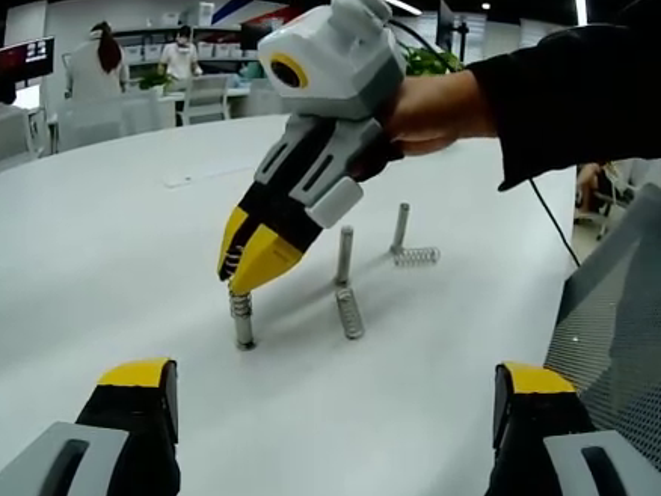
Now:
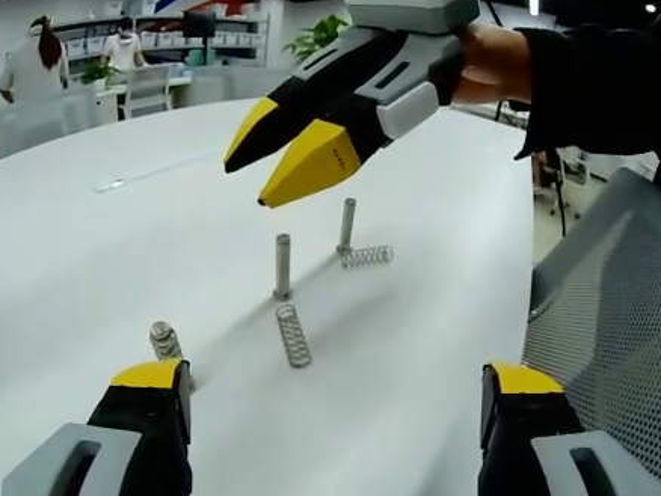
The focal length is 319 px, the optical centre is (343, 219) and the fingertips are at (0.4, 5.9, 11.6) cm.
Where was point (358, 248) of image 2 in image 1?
[409, 247]
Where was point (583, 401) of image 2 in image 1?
[600, 395]
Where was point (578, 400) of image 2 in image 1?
[597, 397]
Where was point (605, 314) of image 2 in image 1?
[624, 318]
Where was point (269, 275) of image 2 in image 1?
[330, 264]
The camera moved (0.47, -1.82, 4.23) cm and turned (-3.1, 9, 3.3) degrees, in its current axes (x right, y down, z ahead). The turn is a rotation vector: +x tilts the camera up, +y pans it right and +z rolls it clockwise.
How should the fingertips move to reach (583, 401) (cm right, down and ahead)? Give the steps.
In image 1: (600, 395)
Lens distortion: too large to triangulate
Depth by eye ≈ 14.2 cm
Right of the camera ≈ 16.1 cm
Down from the camera ≈ 12.3 cm
From the fingertips = (right, down, depth) - fingertips = (16.1, 12.3, 14.2) - (0.4, 5.9, 11.6) = (15.7, 6.4, 2.6) cm
Is that point where the fingertips would close? no
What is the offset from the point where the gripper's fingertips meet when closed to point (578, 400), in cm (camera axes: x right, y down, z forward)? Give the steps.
In image 1: (597, 397)
Lens distortion: too large to triangulate
Depth by eye ≈ 14.7 cm
Right of the camera ≈ 16.1 cm
Down from the camera ≈ 12.4 cm
From the fingertips = (right, down, depth) - fingertips = (16.1, 12.4, 14.7) - (0.4, 5.9, 11.6) = (15.7, 6.5, 3.1) cm
Is that point where the fingertips would close? no
